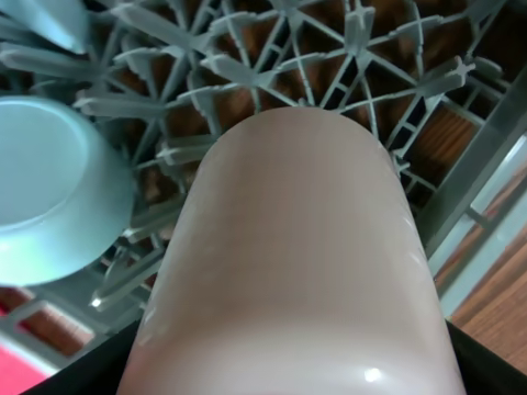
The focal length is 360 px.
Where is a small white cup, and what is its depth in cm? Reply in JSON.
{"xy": [38, 188], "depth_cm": 19.3}
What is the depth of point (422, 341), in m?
0.062
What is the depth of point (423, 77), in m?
0.232
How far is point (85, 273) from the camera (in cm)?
29.4
